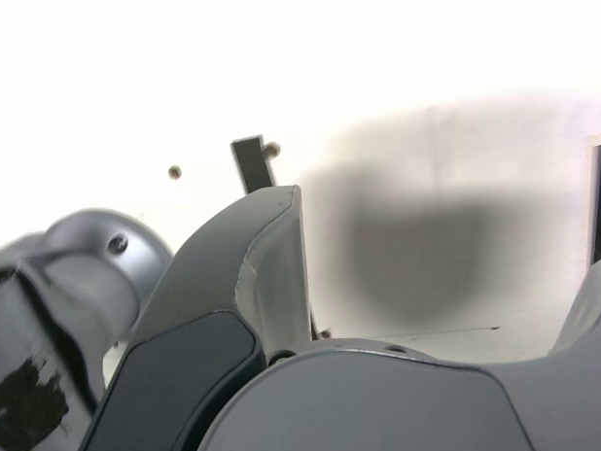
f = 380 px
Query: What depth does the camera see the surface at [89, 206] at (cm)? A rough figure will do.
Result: around 25 centimeters
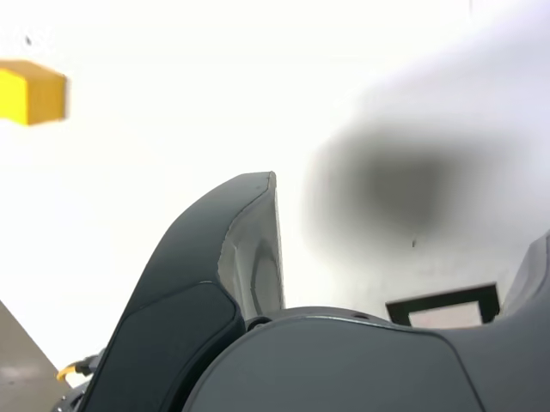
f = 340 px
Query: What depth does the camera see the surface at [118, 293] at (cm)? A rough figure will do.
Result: around 39 centimeters
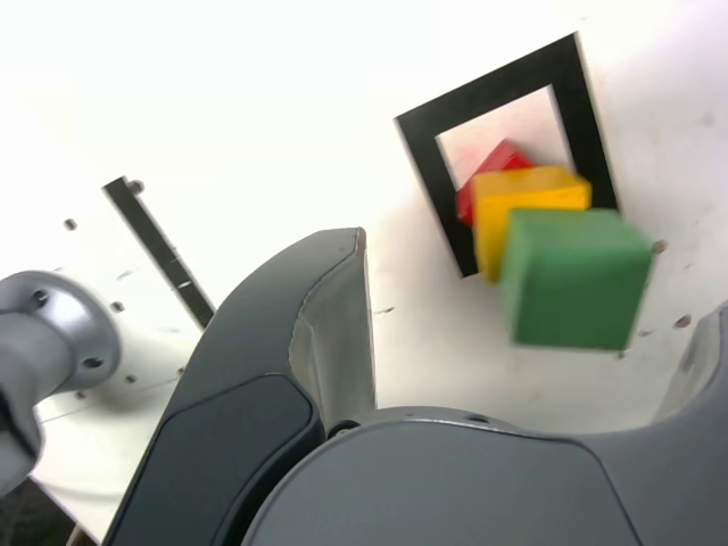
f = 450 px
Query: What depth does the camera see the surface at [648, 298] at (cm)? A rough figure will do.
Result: around 27 centimeters
